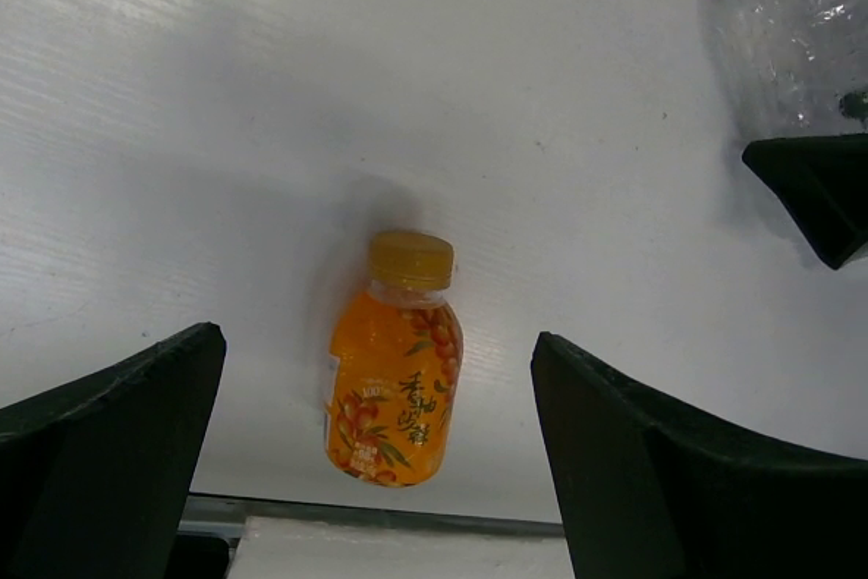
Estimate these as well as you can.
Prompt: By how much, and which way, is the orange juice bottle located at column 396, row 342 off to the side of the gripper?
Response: right 0.5 cm

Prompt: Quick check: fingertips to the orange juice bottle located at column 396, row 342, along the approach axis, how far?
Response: 5.8 cm

